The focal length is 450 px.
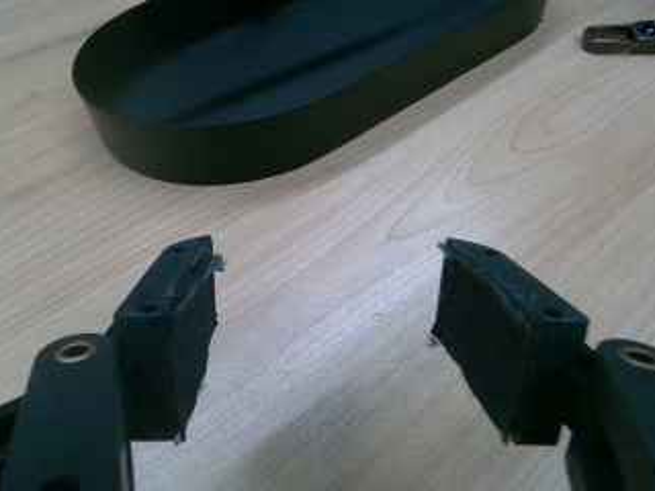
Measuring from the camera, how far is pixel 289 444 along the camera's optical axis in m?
0.123

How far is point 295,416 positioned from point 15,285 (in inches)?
4.68

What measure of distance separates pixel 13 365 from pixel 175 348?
0.106 meters

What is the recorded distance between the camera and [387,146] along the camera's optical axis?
0.206 metres

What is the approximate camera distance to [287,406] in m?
0.130

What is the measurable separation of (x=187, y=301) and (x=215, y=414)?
0.215 ft

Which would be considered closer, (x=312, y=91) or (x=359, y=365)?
(x=359, y=365)

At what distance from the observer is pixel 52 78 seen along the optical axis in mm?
260

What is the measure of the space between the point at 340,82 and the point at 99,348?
20.8 centimetres

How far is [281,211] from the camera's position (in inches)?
7.10

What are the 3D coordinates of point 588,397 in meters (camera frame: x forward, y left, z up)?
(0.069, -0.038, -0.022)

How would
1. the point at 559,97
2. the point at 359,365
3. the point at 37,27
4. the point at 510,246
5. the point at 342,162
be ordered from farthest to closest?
the point at 37,27 → the point at 559,97 → the point at 342,162 → the point at 510,246 → the point at 359,365

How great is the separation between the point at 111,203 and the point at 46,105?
0.106 meters

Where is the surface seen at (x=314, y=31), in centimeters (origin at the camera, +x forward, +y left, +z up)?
(27.7, 0.9, 13.4)

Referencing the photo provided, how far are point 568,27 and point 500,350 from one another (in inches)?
10.40

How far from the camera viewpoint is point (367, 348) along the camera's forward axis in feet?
0.464

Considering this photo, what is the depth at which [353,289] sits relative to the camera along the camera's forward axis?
0.156 metres

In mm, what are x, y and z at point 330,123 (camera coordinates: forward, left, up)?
(193, -1, 53)

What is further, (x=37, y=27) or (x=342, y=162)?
(x=37, y=27)

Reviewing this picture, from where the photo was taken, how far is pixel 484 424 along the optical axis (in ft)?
0.415

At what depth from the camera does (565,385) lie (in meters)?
0.073

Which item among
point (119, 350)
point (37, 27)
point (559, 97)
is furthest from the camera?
point (37, 27)
